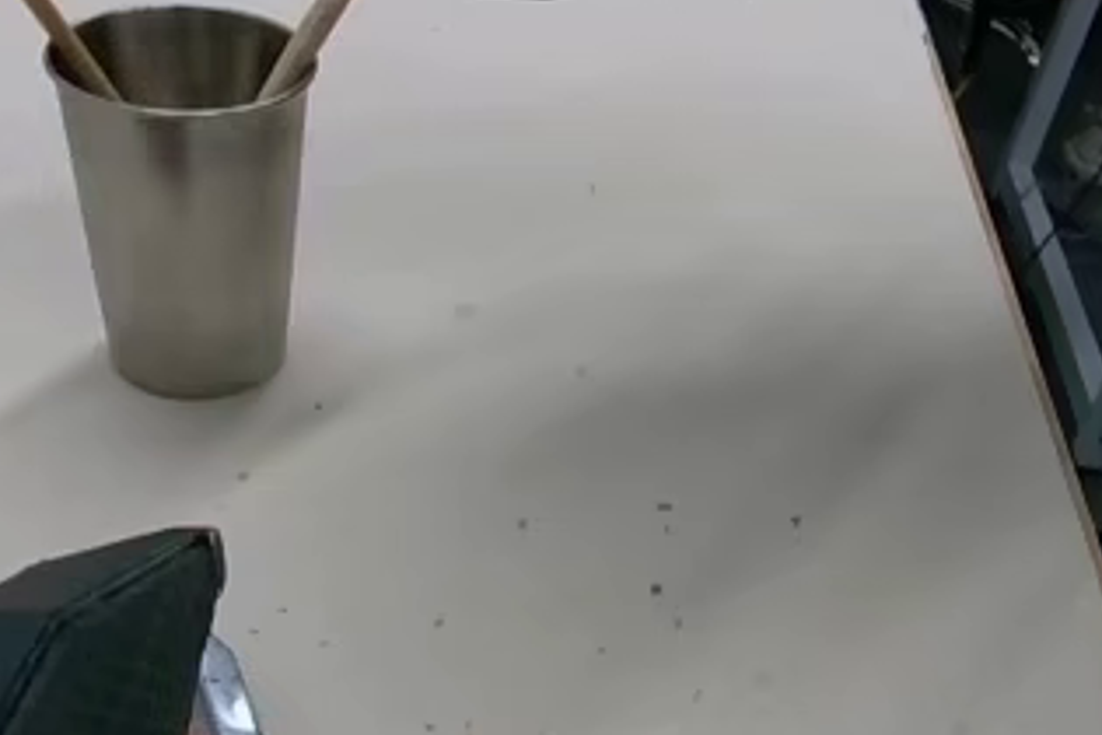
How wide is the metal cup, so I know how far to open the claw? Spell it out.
Five centimetres.
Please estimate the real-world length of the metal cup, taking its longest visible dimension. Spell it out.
Ten centimetres.
